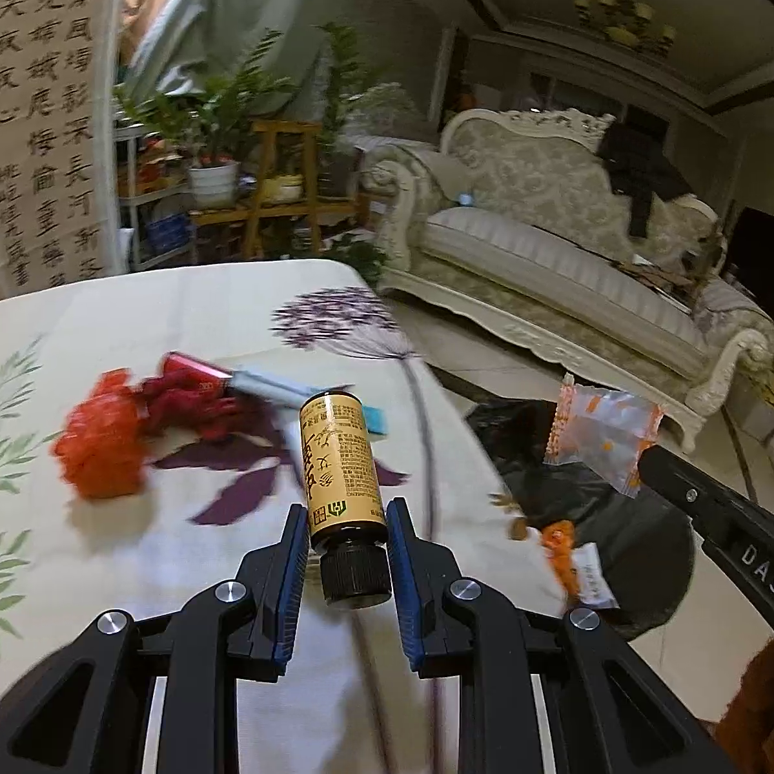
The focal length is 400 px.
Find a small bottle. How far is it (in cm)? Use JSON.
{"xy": [343, 496], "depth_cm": 11.2}
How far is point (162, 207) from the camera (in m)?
1.134
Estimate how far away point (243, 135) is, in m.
1.022
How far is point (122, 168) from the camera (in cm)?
91.3
